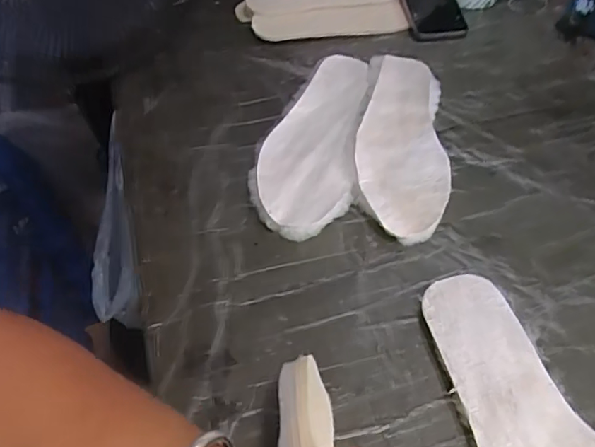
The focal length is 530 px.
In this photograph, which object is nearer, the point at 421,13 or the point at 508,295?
the point at 508,295

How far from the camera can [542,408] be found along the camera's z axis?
1.214 ft

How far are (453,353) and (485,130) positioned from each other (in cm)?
29.6

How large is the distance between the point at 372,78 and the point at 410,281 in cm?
27.7

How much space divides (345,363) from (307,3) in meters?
0.524

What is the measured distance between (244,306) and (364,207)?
0.500ft

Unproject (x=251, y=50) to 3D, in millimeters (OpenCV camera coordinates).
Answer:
(-62, -231, 707)

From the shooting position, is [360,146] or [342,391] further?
[360,146]

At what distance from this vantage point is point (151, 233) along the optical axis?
505 mm

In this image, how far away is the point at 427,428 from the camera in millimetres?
379

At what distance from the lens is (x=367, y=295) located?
455 millimetres

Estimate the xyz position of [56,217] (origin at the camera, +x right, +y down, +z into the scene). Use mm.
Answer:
(-486, -12, 1070)

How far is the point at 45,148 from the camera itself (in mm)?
943

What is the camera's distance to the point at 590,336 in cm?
42.0

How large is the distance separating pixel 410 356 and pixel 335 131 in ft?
0.883

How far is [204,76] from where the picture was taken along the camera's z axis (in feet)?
2.295

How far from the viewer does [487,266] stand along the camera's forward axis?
1.560 feet

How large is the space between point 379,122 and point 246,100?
0.554 feet

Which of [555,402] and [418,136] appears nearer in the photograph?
[555,402]

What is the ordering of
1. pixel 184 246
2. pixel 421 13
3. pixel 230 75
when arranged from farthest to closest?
pixel 421 13 > pixel 230 75 > pixel 184 246

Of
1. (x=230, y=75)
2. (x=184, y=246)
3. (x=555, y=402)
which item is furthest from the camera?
(x=230, y=75)

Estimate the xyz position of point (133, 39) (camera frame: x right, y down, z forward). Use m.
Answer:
(-0.255, -0.284, 0.821)

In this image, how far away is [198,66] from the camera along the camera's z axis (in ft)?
2.312
